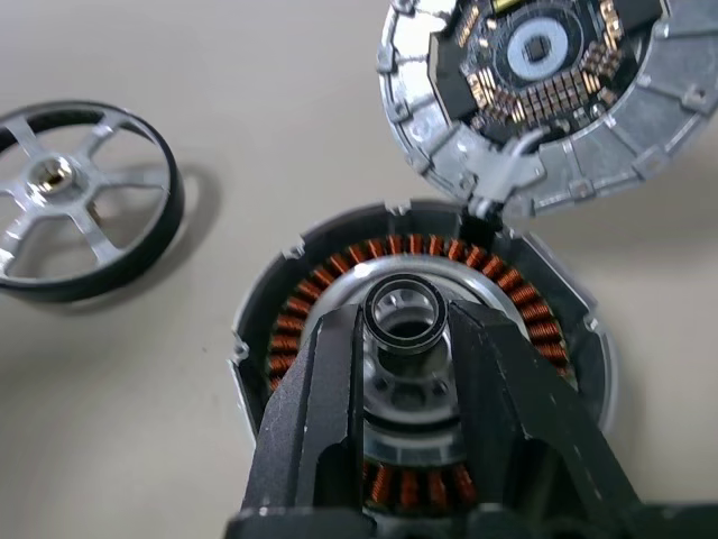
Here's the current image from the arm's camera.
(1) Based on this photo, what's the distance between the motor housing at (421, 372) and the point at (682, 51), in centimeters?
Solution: approximately 10.1 cm
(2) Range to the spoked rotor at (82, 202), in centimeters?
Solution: approximately 17.0 cm
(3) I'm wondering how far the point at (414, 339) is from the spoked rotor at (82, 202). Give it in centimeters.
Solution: approximately 14.5 cm
